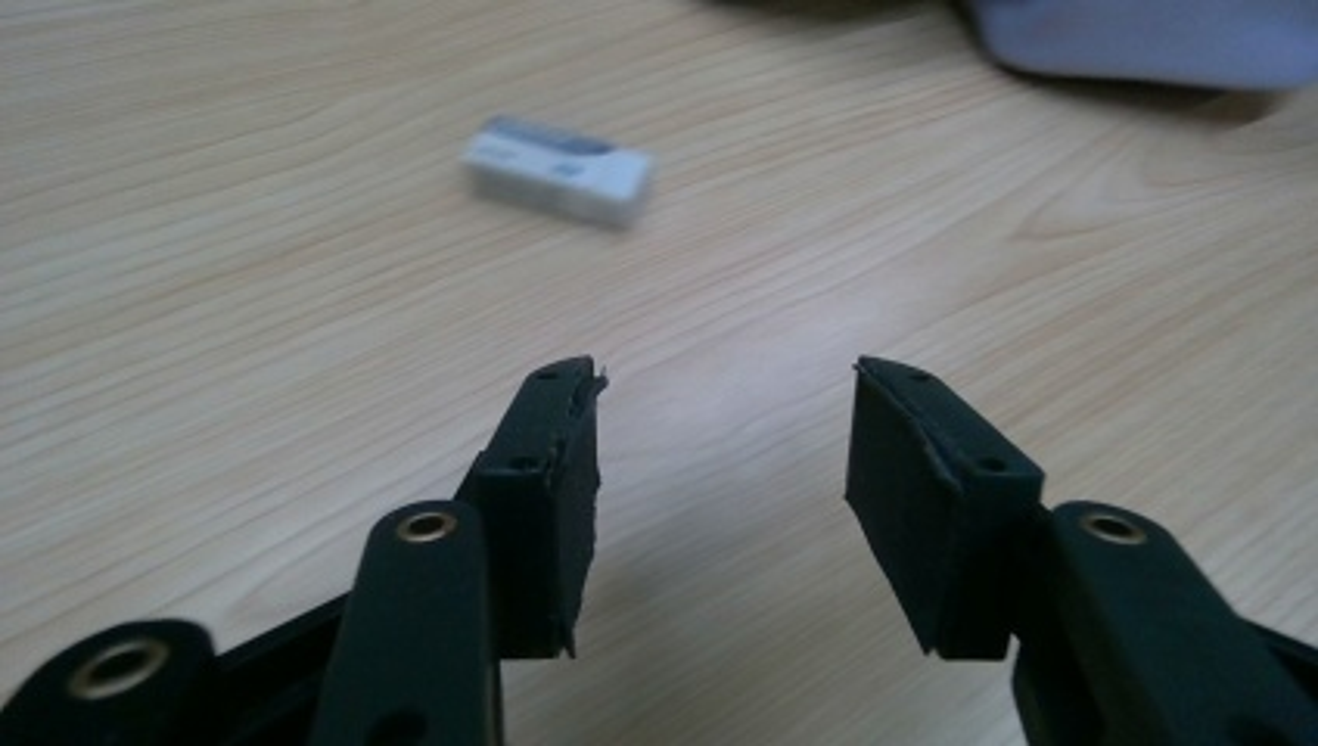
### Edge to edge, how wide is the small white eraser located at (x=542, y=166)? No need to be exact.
About 2 cm, judging by the image.

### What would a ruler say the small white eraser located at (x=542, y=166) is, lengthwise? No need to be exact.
That's around 4 cm.

